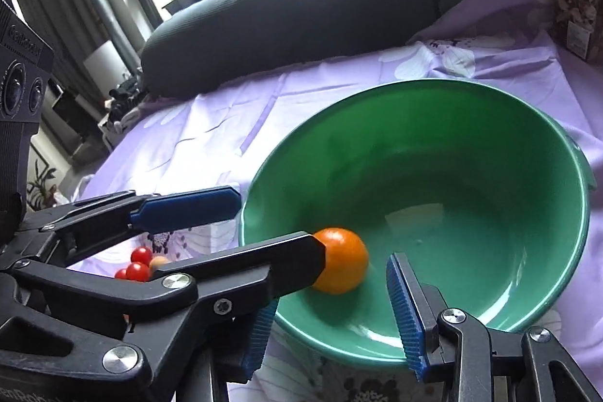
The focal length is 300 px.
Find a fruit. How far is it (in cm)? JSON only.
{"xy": [342, 275], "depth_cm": 18.2}
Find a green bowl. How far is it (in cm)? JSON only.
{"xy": [455, 175], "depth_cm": 23.2}
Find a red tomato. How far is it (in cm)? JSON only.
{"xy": [140, 254], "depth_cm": 27.5}
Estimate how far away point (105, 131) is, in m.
0.697
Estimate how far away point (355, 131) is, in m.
0.246
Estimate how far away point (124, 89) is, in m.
0.676
